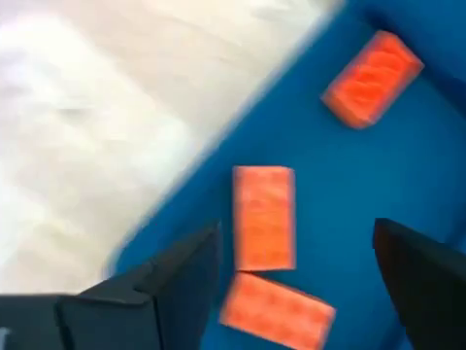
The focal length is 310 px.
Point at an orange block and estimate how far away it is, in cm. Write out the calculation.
Pixel: (269, 310)
Edge pixels: (228, 296), (327, 331)
Size in the image = sqrt((327 - 228)**2 + (331 - 296)**2) = 105 px
True size ~ 6.5 cm
Depth = focal length * true size / size in the image = 310 * 6.5 / 105 = 19.2 cm
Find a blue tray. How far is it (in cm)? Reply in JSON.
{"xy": [458, 169], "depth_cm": 24.6}
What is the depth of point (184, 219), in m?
0.200
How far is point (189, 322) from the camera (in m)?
0.075
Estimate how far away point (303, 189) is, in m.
0.218
